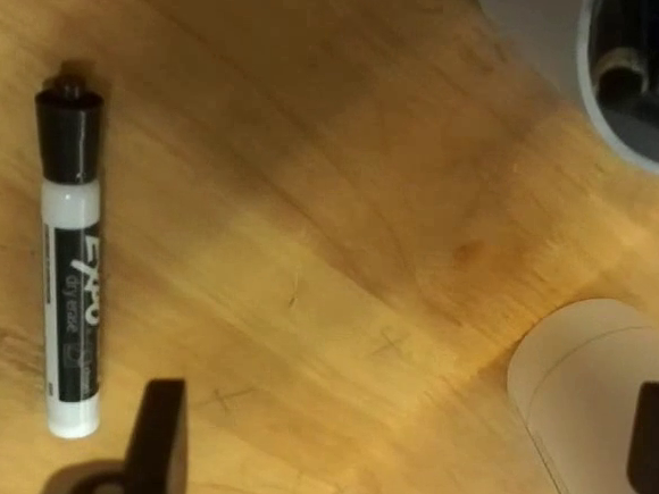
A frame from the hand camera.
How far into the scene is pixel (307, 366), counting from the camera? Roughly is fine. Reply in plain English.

Somewhere near 31 centimetres.

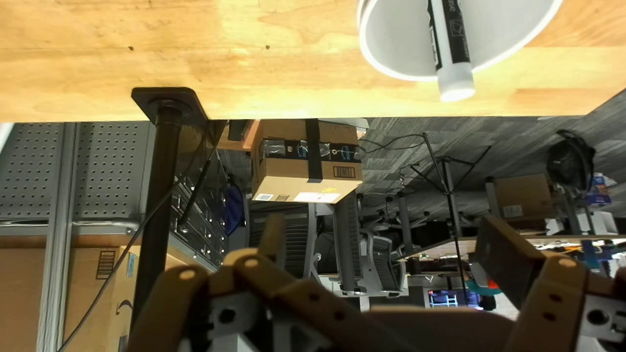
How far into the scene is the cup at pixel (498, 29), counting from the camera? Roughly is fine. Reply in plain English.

Somewhere near 20 centimetres.

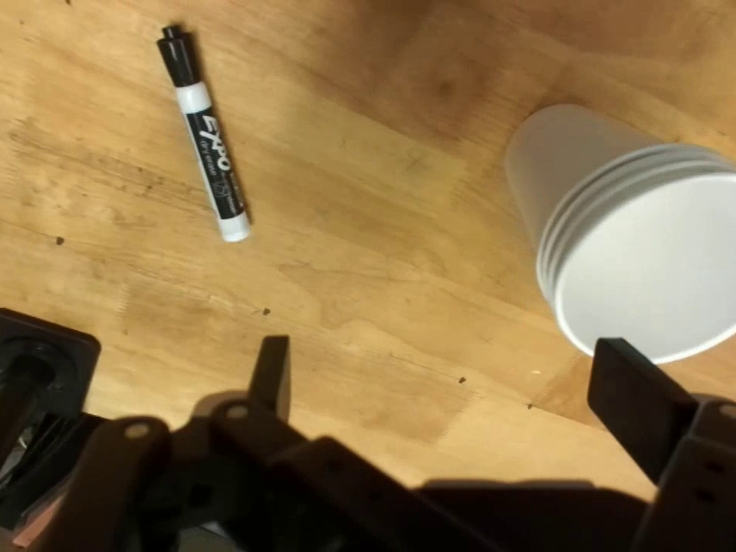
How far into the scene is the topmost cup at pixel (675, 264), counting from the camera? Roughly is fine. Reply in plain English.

Somewhere near 22 centimetres.

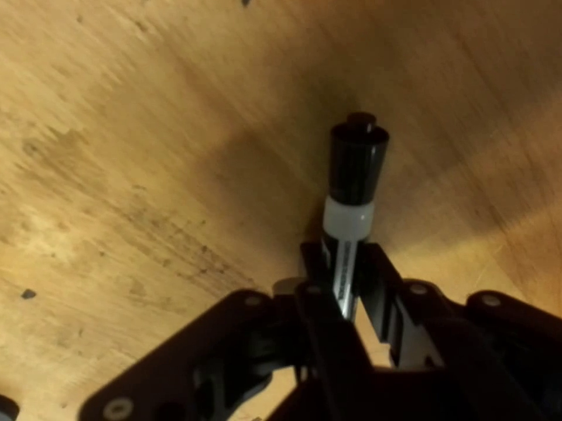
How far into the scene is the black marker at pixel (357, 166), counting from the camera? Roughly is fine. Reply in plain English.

Somewhere near 14 centimetres.

